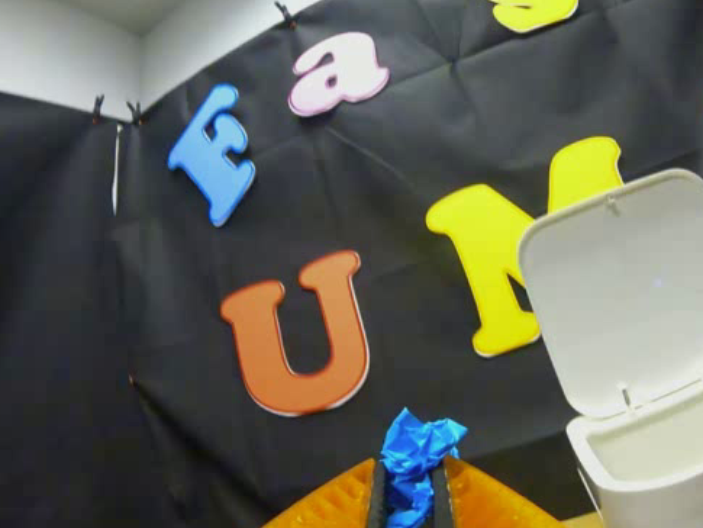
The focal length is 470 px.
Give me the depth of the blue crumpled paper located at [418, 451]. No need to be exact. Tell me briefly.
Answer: The camera is 0.14 meters from the blue crumpled paper located at [418, 451].
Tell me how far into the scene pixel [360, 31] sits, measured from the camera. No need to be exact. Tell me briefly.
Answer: Around 0.92 meters.
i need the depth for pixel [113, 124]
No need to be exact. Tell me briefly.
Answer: 1.16 meters, roughly.
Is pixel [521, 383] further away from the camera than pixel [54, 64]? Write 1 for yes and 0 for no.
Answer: 0
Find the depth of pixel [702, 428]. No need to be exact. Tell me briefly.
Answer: Approximately 0.29 meters.
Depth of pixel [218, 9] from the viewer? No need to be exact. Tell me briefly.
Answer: It's roughly 1.29 meters from the lens.
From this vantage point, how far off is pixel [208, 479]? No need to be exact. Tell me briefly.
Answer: Maybe 0.80 meters.
